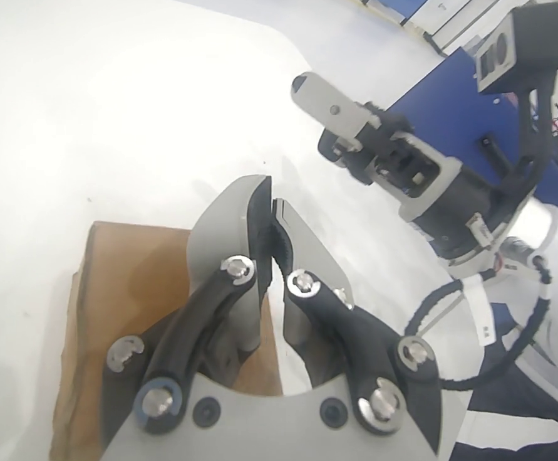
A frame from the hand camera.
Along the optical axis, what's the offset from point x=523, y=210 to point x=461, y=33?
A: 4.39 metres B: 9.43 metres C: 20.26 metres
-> A
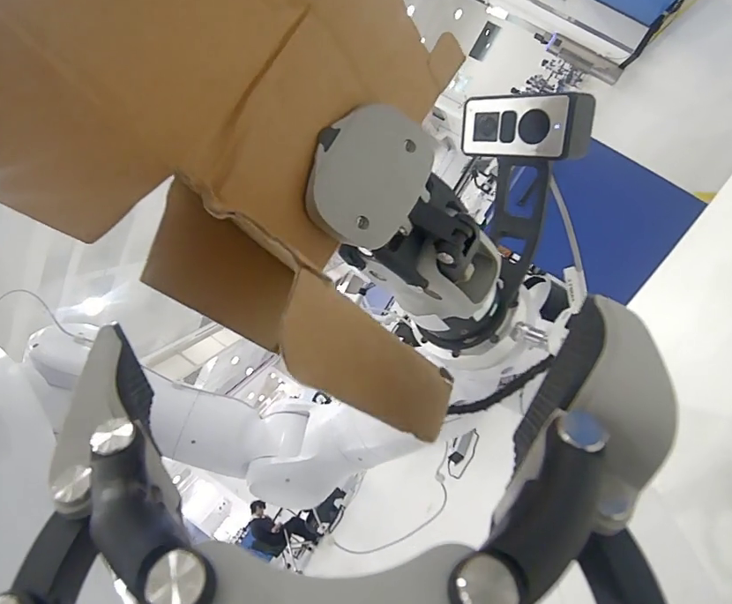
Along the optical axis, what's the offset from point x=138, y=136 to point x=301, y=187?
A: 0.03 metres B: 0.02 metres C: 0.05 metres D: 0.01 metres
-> C
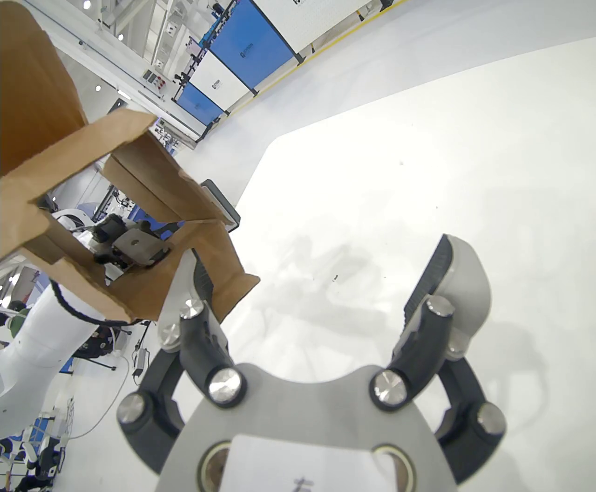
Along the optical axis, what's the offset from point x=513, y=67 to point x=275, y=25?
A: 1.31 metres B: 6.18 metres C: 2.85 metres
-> C
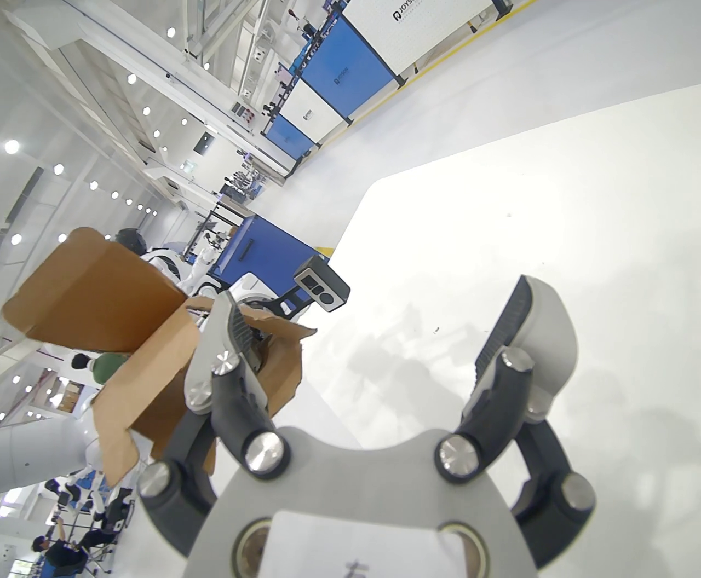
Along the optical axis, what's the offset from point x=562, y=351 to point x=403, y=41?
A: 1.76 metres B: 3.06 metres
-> B
